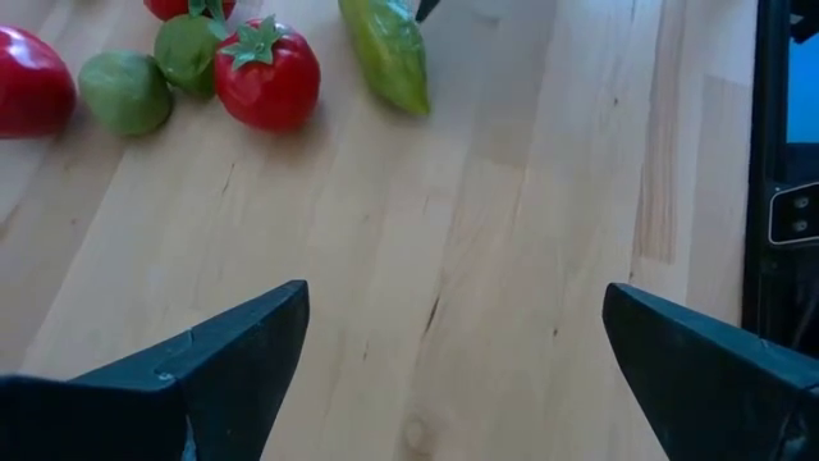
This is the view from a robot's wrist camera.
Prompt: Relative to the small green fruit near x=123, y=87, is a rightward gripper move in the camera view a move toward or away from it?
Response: Away from

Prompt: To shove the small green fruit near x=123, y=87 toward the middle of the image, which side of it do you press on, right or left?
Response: Left

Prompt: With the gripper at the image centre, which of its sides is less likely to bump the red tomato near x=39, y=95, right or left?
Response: Right

